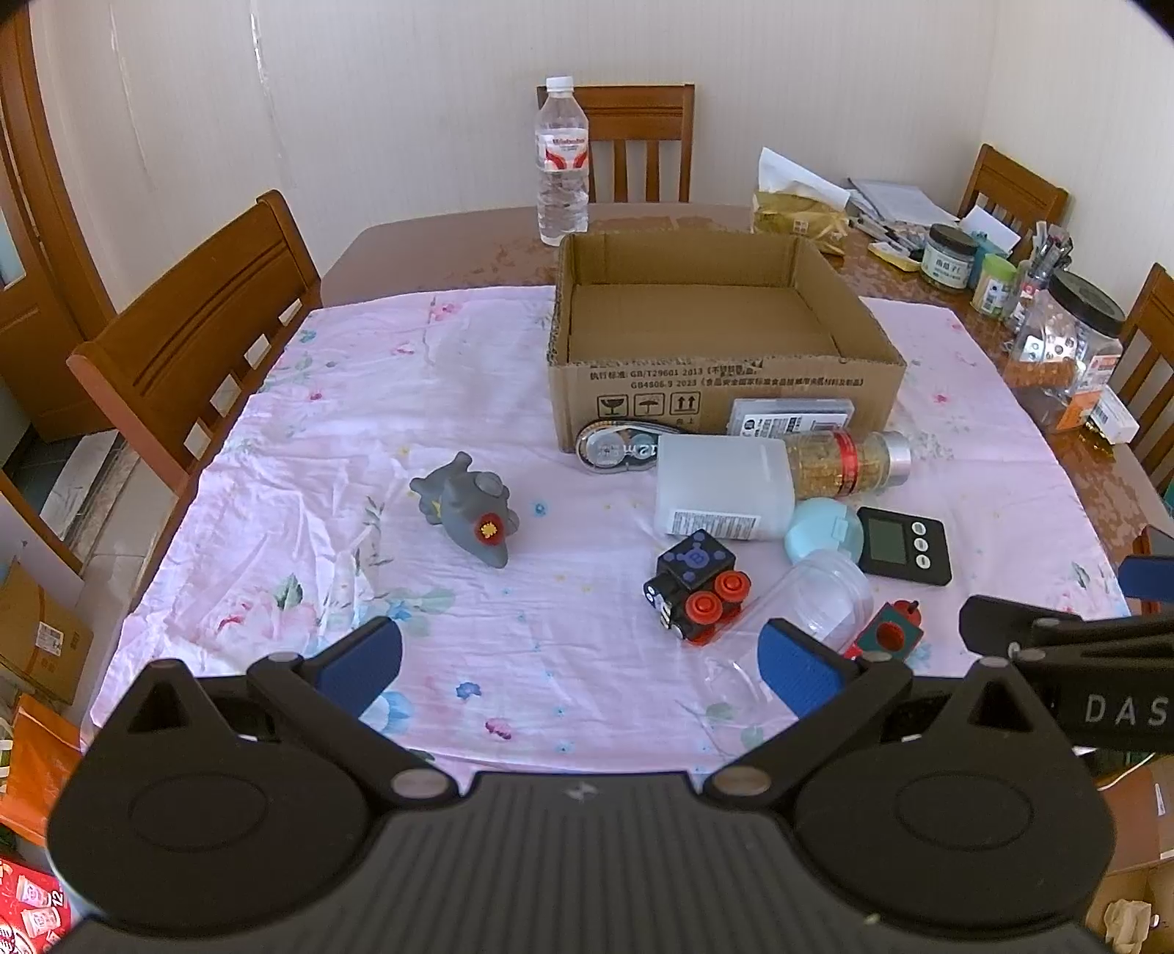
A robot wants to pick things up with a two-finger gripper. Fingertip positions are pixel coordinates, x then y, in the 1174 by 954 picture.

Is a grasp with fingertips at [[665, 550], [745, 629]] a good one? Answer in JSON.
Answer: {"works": true}

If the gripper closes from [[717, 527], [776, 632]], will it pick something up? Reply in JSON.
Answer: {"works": false, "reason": "slips"}

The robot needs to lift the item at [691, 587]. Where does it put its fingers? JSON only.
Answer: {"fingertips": [[643, 632], [739, 562]]}

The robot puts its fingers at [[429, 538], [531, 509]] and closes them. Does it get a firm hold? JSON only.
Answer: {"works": true}

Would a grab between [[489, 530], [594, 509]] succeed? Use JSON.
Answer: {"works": false, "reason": "finger_hits_object"}

